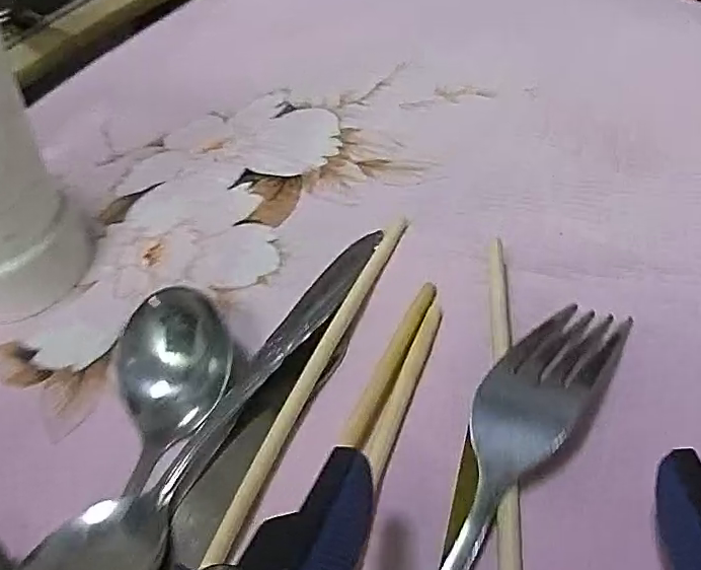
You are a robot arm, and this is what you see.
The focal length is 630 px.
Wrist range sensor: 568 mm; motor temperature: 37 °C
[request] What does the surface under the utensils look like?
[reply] It is a pink surface decorated with large white flowers and brown leaves.
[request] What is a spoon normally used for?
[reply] Scooping, stirring and eating food
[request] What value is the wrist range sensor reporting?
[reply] 568 mm
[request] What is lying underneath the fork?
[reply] A light wooden chopstick is lying underneath the fork.
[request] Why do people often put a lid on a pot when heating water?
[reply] A lid keeps the heat in, so the water boils faster.
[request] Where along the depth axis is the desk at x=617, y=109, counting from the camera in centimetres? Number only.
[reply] 25.5
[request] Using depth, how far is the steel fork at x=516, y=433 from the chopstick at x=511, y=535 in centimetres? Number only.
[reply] 2.4
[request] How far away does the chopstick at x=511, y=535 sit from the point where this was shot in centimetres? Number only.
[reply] 12.7
